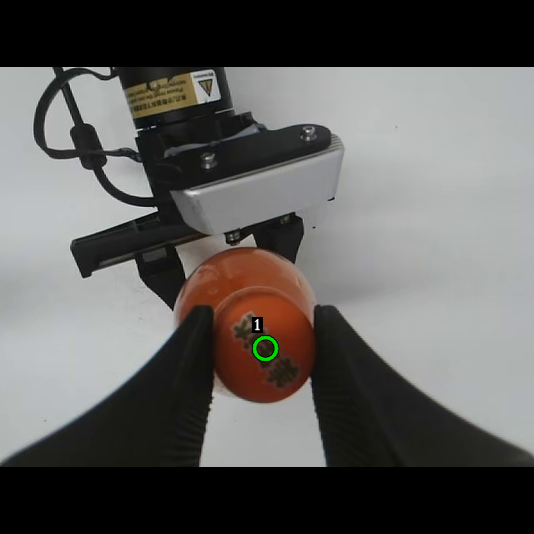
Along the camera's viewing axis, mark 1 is 11 centimetres out.
